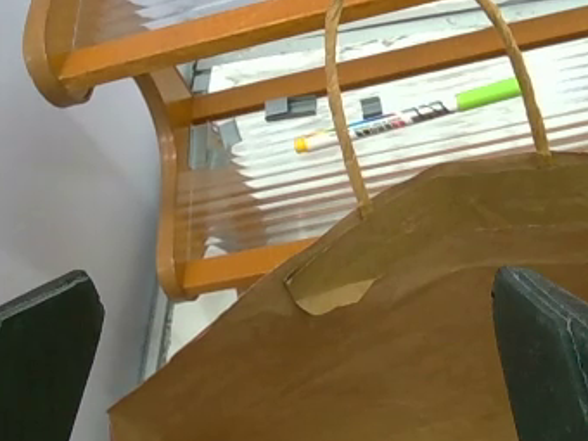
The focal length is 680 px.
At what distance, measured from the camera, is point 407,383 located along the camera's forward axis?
1.222 ft

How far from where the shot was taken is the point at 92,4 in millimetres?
331

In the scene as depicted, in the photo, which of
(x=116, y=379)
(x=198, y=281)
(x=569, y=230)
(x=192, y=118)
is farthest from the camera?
(x=116, y=379)

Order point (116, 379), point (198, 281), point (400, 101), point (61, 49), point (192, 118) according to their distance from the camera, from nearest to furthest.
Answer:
point (61, 49) → point (198, 281) → point (400, 101) → point (192, 118) → point (116, 379)

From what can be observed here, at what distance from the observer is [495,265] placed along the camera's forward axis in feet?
1.013

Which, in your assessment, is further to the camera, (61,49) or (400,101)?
(400,101)

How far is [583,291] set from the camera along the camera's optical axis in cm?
32.2

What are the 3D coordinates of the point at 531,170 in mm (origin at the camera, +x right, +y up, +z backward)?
(90, 19, -252)

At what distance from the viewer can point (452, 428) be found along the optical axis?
0.414 m

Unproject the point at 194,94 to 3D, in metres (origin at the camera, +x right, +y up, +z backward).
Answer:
(-0.066, 0.085, -0.457)

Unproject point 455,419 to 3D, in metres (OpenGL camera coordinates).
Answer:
(0.098, -0.120, -0.409)

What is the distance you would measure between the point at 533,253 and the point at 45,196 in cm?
32.1

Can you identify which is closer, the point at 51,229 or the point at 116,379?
the point at 51,229

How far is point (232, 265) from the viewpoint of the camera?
38.5 centimetres

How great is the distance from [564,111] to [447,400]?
0.589 feet

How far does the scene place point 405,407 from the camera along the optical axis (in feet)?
1.281

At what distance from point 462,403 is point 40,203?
0.984ft

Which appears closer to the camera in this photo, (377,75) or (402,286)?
(402,286)

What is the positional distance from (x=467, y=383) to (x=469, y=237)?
0.418 ft

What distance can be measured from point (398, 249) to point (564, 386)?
17.9 centimetres

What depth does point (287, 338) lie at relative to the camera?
0.292 meters

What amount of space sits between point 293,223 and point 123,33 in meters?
0.146

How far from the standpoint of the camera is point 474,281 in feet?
1.041
